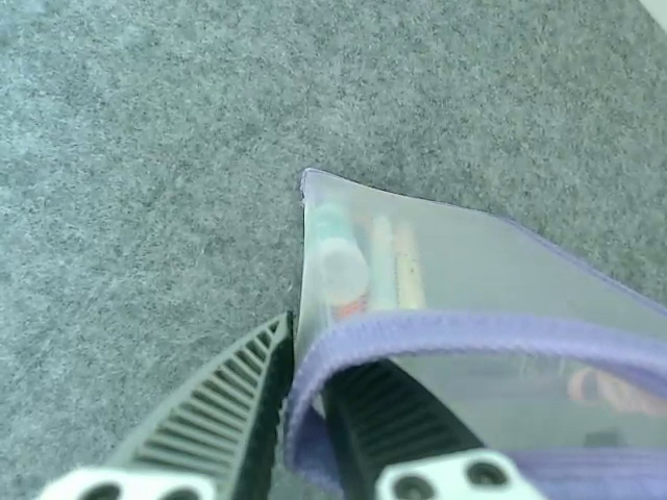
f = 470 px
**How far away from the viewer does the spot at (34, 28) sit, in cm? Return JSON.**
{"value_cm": 24.3}

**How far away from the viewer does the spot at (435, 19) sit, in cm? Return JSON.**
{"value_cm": 31.7}

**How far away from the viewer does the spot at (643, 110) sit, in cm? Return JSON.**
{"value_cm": 37.4}

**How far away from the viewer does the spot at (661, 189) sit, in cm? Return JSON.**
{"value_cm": 37.8}

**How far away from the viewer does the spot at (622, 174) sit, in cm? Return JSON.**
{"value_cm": 36.5}

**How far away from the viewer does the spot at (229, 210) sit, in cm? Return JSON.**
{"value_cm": 27.2}

